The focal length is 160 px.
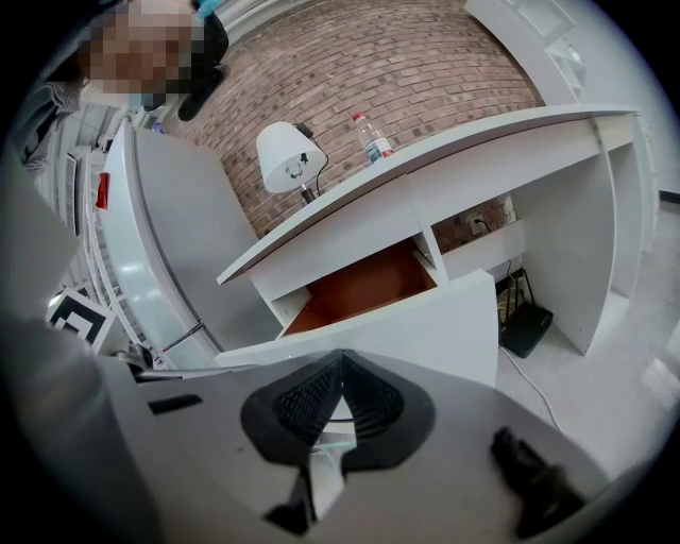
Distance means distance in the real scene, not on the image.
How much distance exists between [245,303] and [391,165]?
620mm

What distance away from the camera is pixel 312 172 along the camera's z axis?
0.508 m

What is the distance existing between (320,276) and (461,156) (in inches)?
10.63

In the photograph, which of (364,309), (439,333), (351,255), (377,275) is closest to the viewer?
(439,333)

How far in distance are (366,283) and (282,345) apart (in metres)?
0.257

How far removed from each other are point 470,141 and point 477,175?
5.8cm

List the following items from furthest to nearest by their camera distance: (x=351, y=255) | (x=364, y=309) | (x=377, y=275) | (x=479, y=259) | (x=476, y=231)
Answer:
1. (x=476, y=231)
2. (x=479, y=259)
3. (x=364, y=309)
4. (x=377, y=275)
5. (x=351, y=255)

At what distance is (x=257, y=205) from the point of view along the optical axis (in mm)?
782

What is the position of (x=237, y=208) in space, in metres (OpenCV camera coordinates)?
(-0.549, -0.304, 0.698)

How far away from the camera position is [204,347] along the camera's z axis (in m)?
0.318

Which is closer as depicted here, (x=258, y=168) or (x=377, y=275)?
(x=377, y=275)

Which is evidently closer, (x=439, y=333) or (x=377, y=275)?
(x=439, y=333)

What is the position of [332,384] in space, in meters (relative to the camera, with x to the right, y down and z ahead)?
(-0.008, 0.072, 0.087)

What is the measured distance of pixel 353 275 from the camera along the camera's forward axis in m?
0.358

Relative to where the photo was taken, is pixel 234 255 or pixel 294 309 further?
pixel 234 255

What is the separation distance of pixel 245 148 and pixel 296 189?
424mm

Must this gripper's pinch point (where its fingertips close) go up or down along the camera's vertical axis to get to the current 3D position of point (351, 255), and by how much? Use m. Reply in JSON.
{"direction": "up", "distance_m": 0.072}

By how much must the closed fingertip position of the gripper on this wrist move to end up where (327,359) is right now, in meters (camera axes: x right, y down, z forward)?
(-0.004, 0.004, -0.015)

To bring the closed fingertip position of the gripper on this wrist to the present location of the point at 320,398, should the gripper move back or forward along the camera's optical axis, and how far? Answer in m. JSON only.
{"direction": "back", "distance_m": 0.031}

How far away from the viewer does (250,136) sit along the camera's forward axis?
66.4 centimetres

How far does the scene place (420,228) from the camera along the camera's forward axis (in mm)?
198

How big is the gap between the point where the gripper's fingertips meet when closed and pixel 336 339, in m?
0.006

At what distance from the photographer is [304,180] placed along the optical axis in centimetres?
50.5

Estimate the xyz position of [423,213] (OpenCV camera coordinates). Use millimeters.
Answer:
(102, -73, 191)

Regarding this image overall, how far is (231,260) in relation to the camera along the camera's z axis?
21.48 inches

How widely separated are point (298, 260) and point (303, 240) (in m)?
0.036

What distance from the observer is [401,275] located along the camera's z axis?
337 mm
